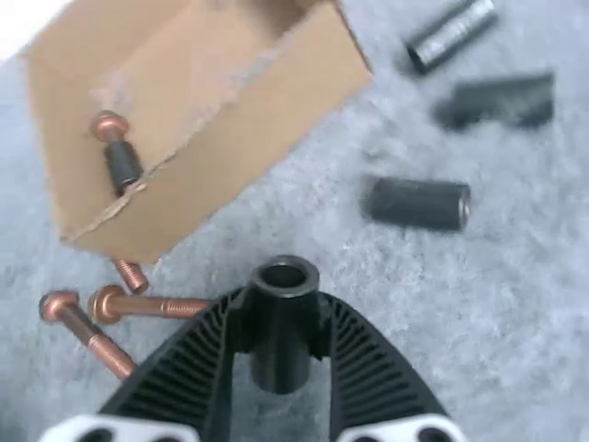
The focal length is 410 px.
Camera-to-pixel (143, 414) range? About 7.8 cm from the camera.
Based on this photo, what's the distance between pixel (335, 408) and the black sleeve @ (280, 323)? The distance is about 3.0 cm.
Depth estimate for the black sleeve @ (280, 323), please. Maybe 10.9 cm.
Compare the depth of pixel (472, 354) and pixel (219, 28). Which is farther? Pixel (219, 28) lies farther out.
What is the depth separation between pixel (414, 423) and pixel (363, 172), the farther of the two? About 11.3 cm further away.
What depth does the camera see pixel (335, 408) at? Roughly 8.5 cm.
Need depth of pixel (47, 60) from the camera. Roughly 26.2 cm.
